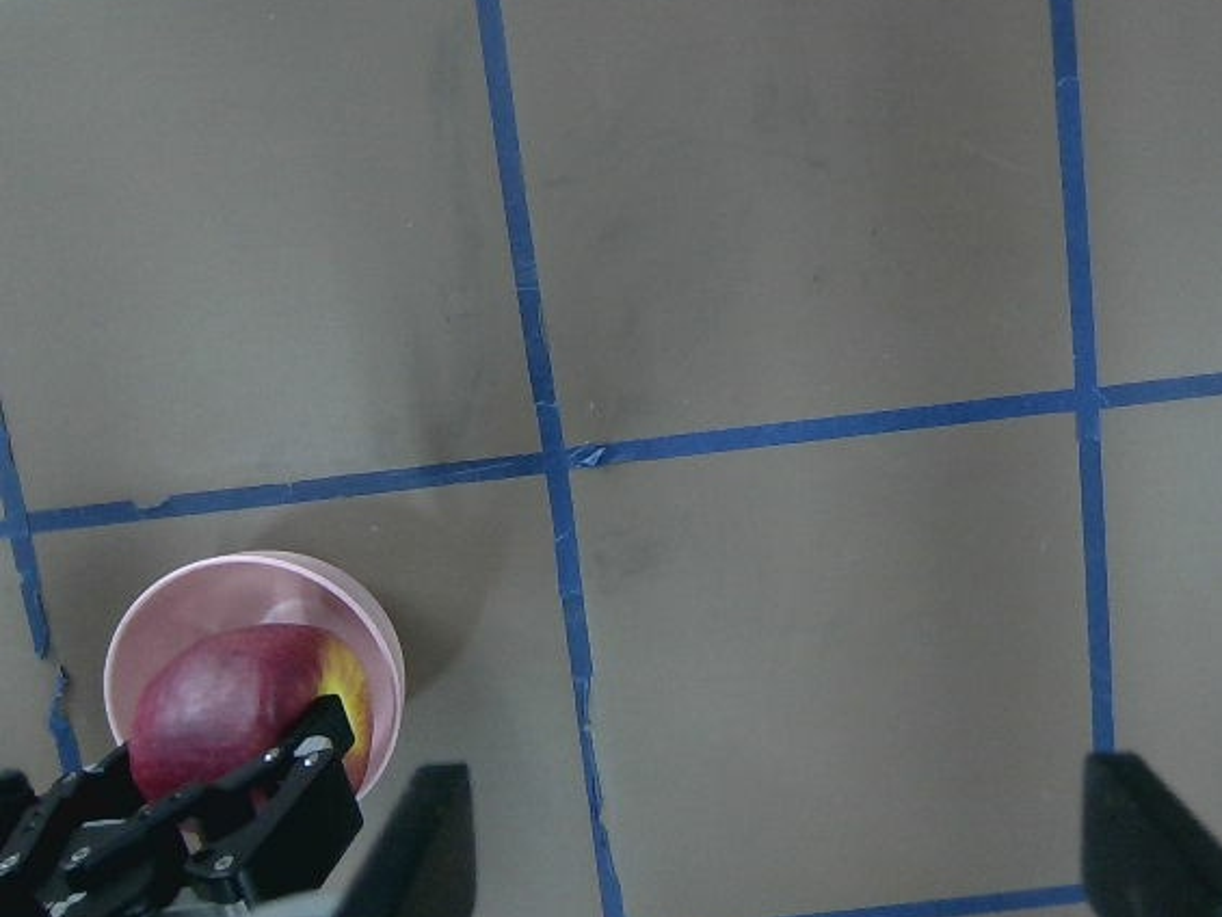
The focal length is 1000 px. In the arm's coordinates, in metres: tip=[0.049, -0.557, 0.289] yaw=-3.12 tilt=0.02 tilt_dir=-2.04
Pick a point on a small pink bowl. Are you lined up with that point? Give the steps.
Small pink bowl: pixel (228, 591)
Spot straight below the gripper: (724, 493)
Offset right in the picture ≈ -0.212 m
Offset up in the picture ≈ -0.032 m
Picture right, in the arm's axes = (cos(yaw), sin(yaw)) = (cos(-3.12), sin(-3.12)) = (-1.000, -0.022)
Picture up, in the arm's axes = (-sin(yaw), cos(yaw)) = (0.022, -1.000)
Move = offset right × picture right + offset up × picture up = -0.212 × (-1.000, -0.022) + (-0.032) × (0.022, -1.000) = (0.211, 0.037) m
New position = tip + move = (0.049, -0.557) + (0.211, 0.037) = (0.260, -0.520) m
Length of the move = √(0.211² + 0.037²) = 0.214 m
Lined up (within 0.02 m)? 0.214 ≥ 0.02, so no
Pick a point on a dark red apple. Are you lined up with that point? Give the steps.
Dark red apple: pixel (223, 703)
Spot straight below the gripper: (724, 493)
Offset right in the picture ≈ -0.183 m
Offset up in the picture ≈ -0.056 m
Picture right, in the arm's axes = (cos(yaw), sin(yaw)) = (cos(-3.12), sin(-3.12)) = (-1.000, -0.022)
Picture up, in the arm's axes = (-sin(yaw), cos(yaw)) = (0.022, -1.000)
Move = offset right × picture right + offset up × picture up = -0.183 × (-1.000, -0.022) + (-0.056) × (0.022, -1.000) = (0.182, 0.060) m
New position = tip + move = (0.049, -0.557) + (0.182, 0.060) = (0.231, -0.497) m
Length of the move = √(0.182² + 0.060²) = 0.192 m
Lined up (within 0.02 m)? 0.192 ≥ 0.02, so no
